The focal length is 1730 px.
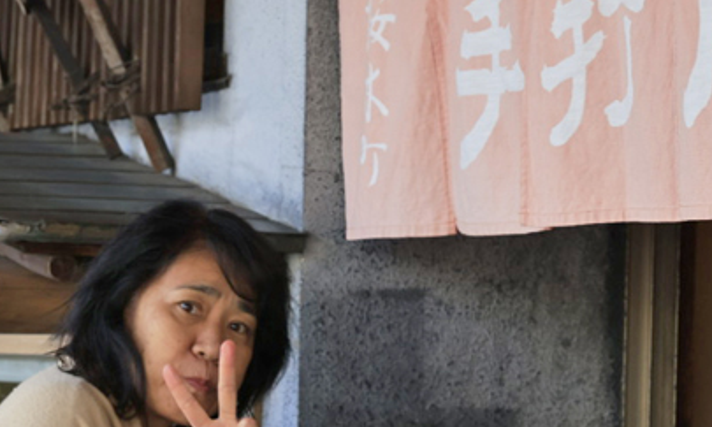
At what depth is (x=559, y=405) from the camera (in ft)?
17.8

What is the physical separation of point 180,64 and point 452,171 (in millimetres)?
1202

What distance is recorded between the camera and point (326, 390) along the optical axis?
518 centimetres

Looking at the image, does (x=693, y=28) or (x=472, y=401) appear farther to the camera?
(x=472, y=401)

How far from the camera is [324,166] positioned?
5.27 metres

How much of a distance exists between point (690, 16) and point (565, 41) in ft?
1.38

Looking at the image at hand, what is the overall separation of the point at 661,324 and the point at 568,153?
3.62ft

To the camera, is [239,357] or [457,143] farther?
[457,143]

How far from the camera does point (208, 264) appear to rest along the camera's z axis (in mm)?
3754

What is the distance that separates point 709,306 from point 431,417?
0.95 meters

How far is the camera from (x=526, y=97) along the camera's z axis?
468 cm

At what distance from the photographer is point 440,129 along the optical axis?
4.94 metres

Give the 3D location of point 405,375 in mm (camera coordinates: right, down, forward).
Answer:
(150, 495, 5285)

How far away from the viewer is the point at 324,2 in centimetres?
530

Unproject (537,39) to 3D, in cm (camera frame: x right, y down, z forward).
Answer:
(49, -47, 465)

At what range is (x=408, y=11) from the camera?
16.3 feet

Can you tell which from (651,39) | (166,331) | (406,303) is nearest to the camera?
(166,331)

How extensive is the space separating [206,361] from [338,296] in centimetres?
155

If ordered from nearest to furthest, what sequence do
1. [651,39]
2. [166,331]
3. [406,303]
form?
1. [166,331]
2. [651,39]
3. [406,303]

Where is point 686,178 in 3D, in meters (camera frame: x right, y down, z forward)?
(0.82, -0.09, 4.25)

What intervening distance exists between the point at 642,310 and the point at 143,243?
219 centimetres

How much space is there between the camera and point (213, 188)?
567 centimetres

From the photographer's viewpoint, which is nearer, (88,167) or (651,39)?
(651,39)
